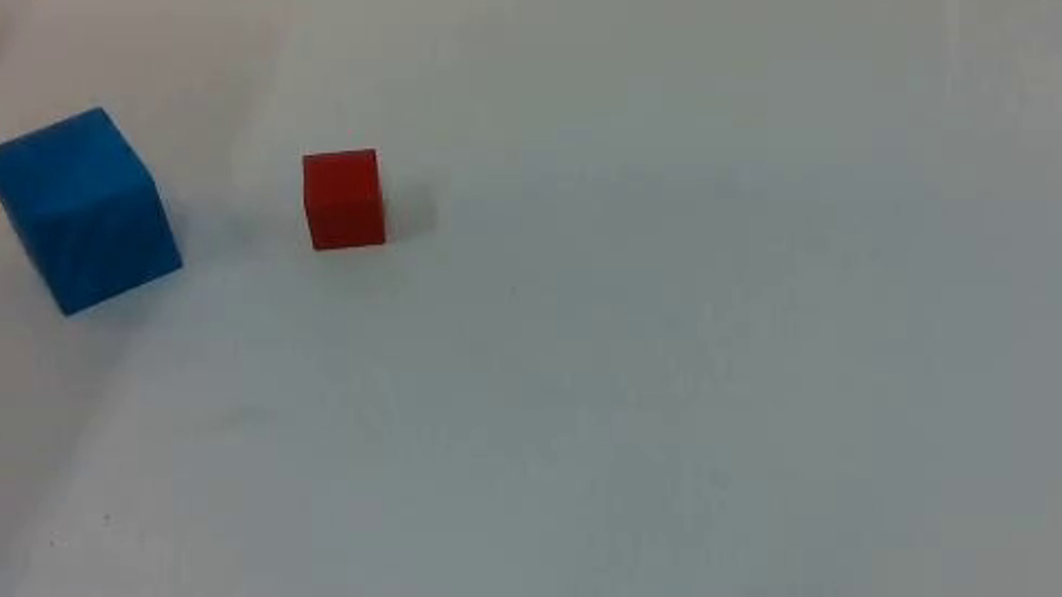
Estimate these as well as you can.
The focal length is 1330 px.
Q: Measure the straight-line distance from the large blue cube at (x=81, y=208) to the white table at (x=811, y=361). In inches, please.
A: Around 11.0 in, point to point.
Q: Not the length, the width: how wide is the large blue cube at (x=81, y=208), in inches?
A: 2.0 in
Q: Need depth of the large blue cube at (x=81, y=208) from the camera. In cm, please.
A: Roughly 49.3 cm from the viewpoint.
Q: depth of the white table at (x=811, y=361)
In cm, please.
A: Depth: 51.5 cm.
